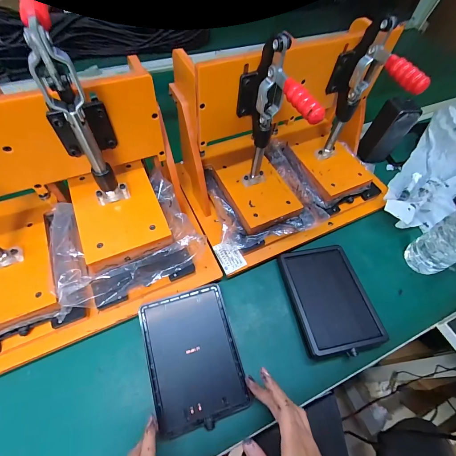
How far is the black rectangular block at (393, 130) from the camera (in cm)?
55.3
